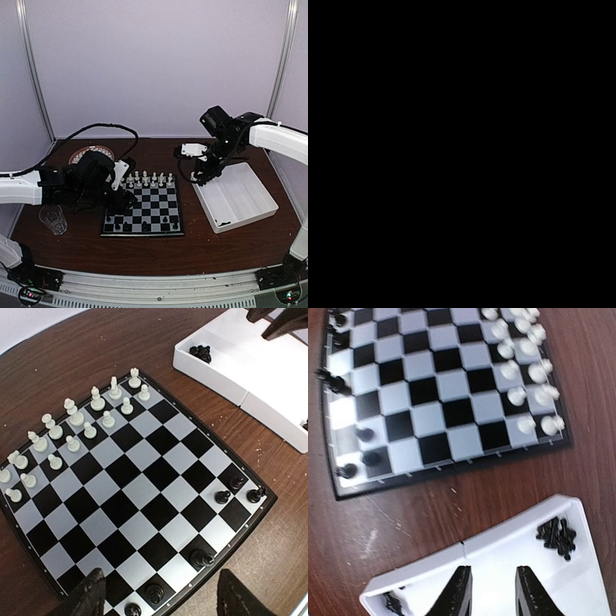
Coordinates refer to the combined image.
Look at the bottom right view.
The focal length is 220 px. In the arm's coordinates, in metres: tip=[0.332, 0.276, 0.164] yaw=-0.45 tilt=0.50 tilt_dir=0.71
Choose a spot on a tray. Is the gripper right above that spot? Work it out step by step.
Tray: at (503, 536)
Spot straight below the gripper: (464, 515)
Error right in the image ≈ 0.035 m
Error up in the image ≈ -0.017 m
Image right, in the arm's axes = (cos(yaw), sin(yaw)) = (cos(-0.45), sin(-0.45)) = (0.900, -0.435)
Image up, in the arm's axes = (-sin(yaw), cos(yaw)) = (0.435, 0.900)
Move = error right * image right + error up * image up = 0.035 * (0.900, -0.435) + (-0.017) * (0.435, 0.900) = (0.024, -0.031) m
Goal = tip + move = (0.332, 0.276) + (0.024, -0.031) = (0.356, 0.245) m
Length of the move = sqrt(0.024^2 + (-0.031)^2) = 0.039 m
Lined up (within 0.02 m)? 0.039 >= 0.02, so no
